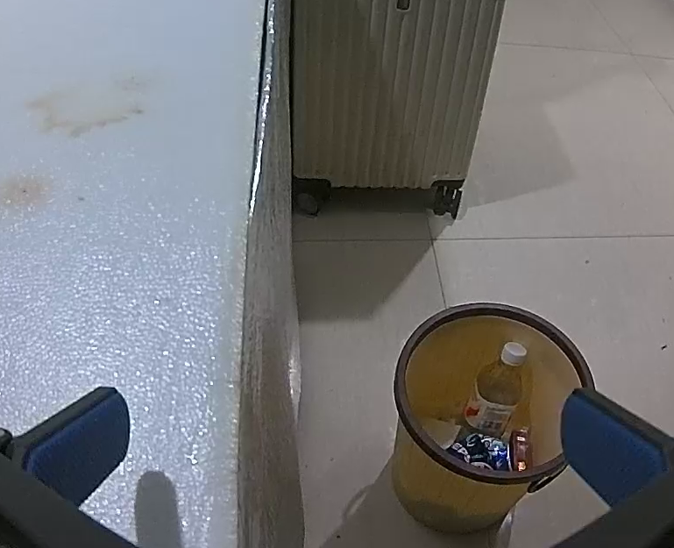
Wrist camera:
farther item, point (592, 231) vs point (72, 112): Point (592, 231)
relative depth point (661, 194) wrt point (311, 537): 20 in
3D dist point (592, 231) to point (661, 194): 10 in
farther item, point (165, 329) vs point (378, 323): Point (378, 323)
point (436, 88) distance to camera: 43 in
